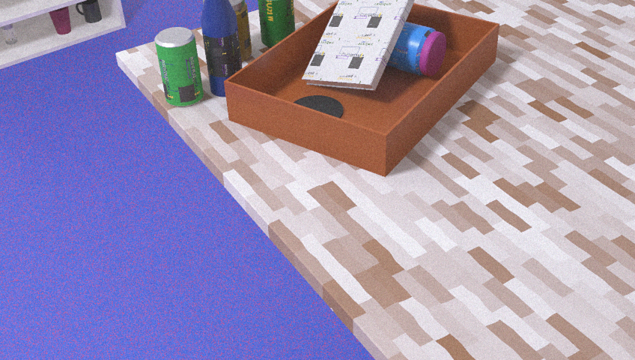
Of the two, the can located at 179,67 and the spot at pixel 63,199, which one is farther back? Format: JSON

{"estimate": "spot at pixel 63,199"}

What's the distance from my viewpoint to the spot at pixel 223,55 (centimetres)? Format: JSON

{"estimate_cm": 130}

please estimate depth for the spot at pixel 439,135
Measure in centimetres. Format: JSON

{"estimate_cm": 124}

does the spot at pixel 152,121 sit further than 500 centimeters away from the lens
Format: JSON

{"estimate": false}

